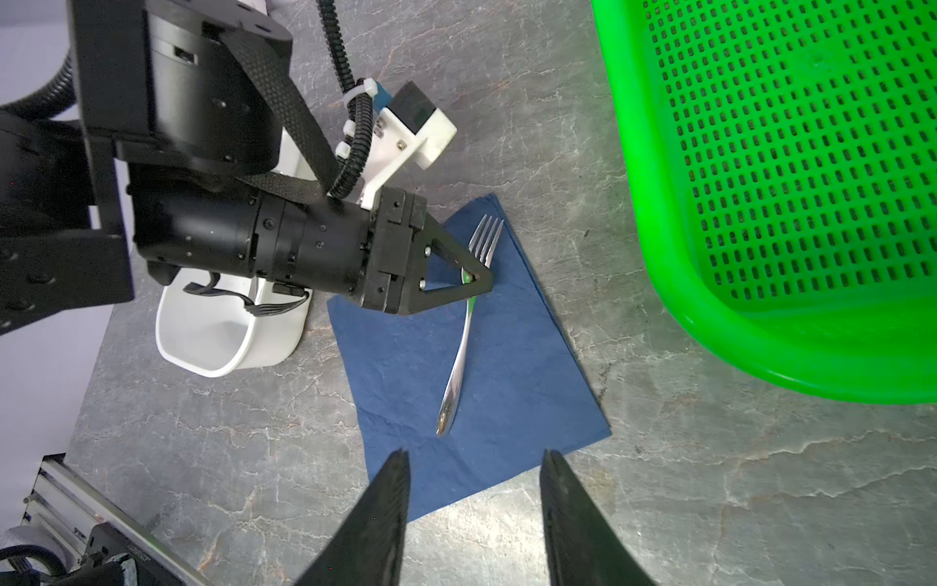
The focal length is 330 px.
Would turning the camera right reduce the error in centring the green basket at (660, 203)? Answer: yes
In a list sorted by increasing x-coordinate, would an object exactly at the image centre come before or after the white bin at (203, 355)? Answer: after
